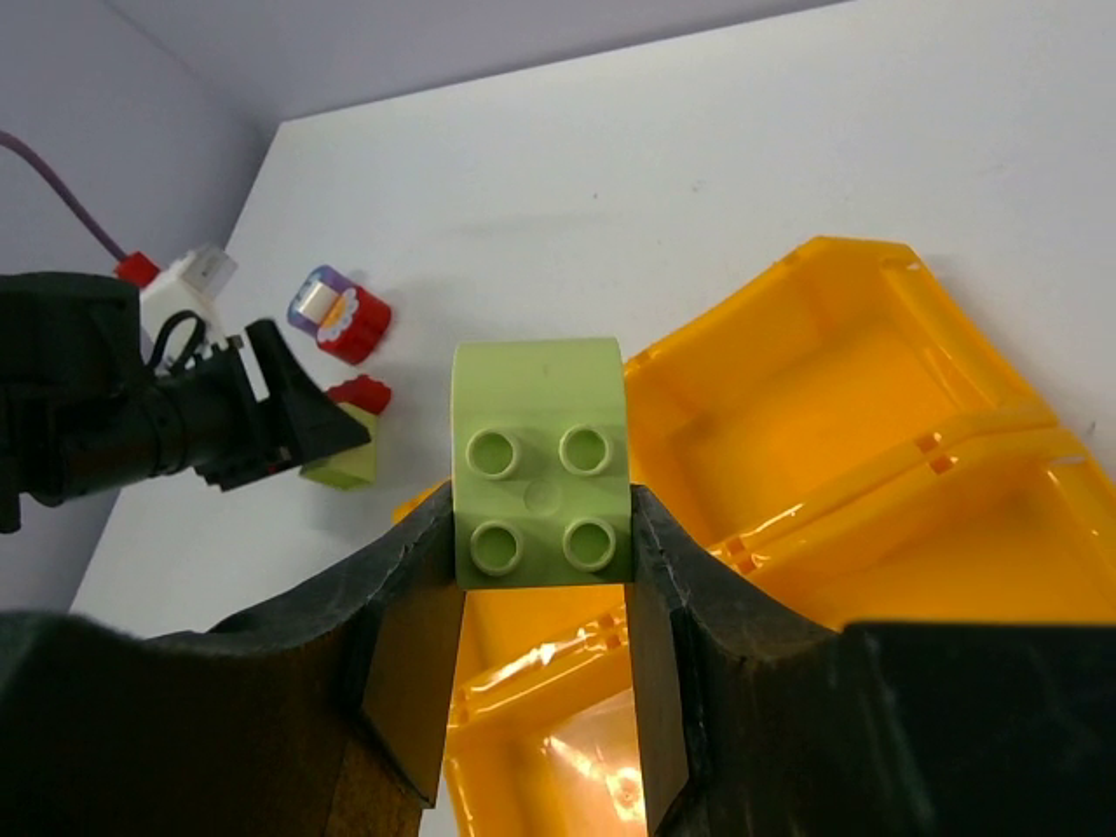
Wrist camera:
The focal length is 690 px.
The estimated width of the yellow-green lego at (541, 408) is 0.031 m.
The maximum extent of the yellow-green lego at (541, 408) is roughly 0.045 m.
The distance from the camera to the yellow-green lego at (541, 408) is 0.125 m.
